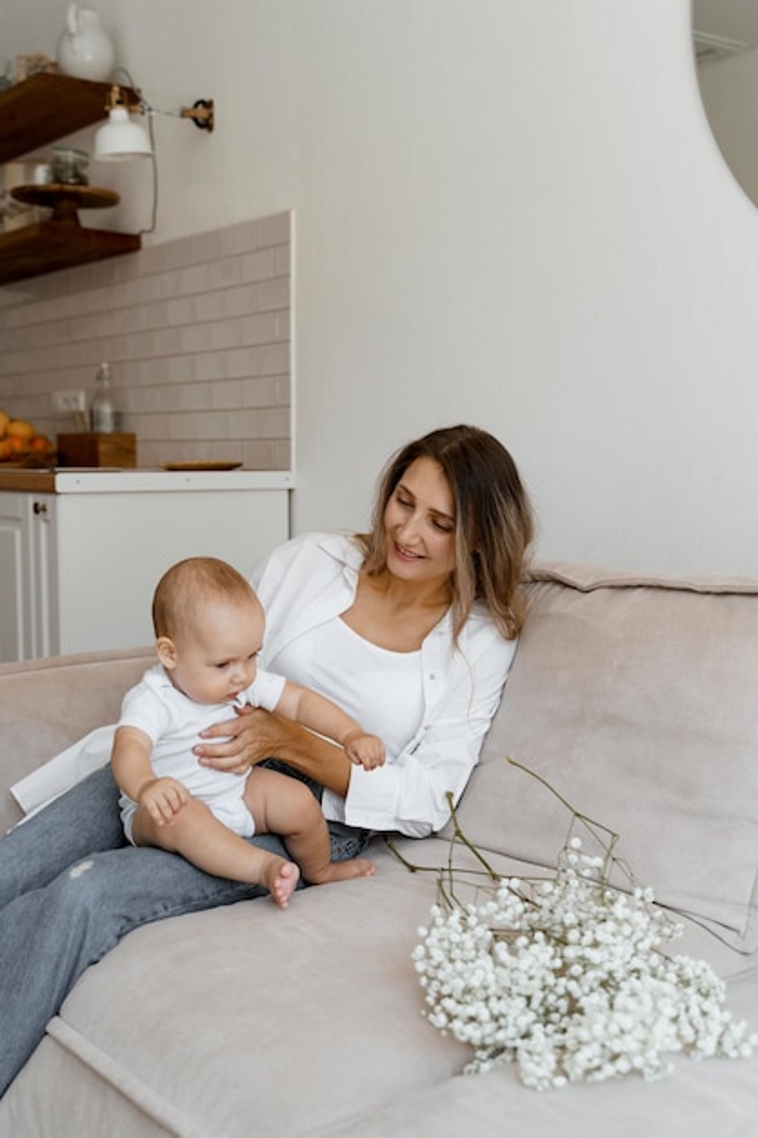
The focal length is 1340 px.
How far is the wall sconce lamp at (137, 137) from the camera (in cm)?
354.5
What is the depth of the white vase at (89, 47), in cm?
395.1
